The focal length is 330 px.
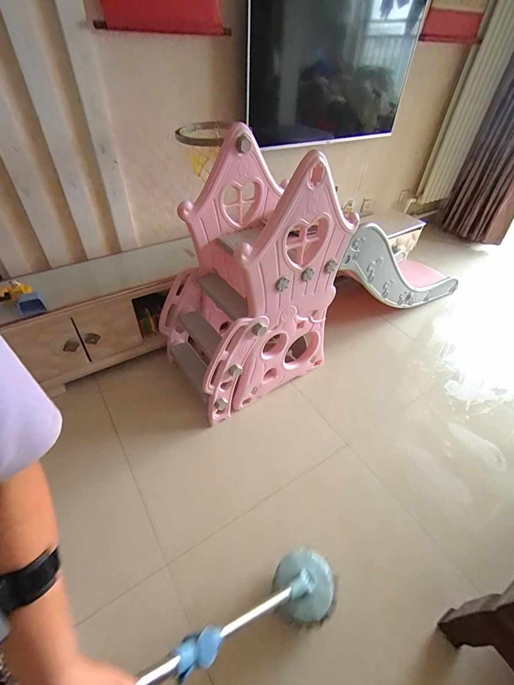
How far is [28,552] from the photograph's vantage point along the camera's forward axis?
33.2cm

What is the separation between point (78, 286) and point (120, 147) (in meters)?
0.566

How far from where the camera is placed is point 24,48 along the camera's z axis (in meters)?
0.995

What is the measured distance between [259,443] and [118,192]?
1.169 meters

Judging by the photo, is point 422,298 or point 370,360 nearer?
point 370,360

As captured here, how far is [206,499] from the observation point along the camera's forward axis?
1.170 m

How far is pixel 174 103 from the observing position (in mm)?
1257

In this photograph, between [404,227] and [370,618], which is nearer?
[370,618]

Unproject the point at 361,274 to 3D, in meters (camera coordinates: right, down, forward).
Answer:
(0.403, -0.262, 1.258)

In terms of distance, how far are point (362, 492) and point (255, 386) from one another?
553 millimetres

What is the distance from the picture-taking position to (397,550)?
3.367 feet

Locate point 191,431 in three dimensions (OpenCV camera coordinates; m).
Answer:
(-0.263, 0.362, 1.317)

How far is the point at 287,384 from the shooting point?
1481mm

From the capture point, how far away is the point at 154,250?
144.9cm

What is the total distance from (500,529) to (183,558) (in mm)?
1036

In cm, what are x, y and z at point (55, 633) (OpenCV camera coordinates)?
(-20.7, 30.0, 33.6)

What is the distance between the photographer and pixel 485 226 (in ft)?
7.363

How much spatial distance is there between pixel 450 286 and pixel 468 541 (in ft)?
4.393

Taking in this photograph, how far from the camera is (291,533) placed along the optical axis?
3.586ft

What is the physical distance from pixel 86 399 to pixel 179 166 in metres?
1.044

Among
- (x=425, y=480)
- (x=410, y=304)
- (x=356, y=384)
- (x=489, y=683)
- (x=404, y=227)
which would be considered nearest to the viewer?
(x=489, y=683)

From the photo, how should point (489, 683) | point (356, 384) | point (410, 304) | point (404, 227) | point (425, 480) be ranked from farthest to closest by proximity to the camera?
point (404, 227), point (410, 304), point (356, 384), point (425, 480), point (489, 683)
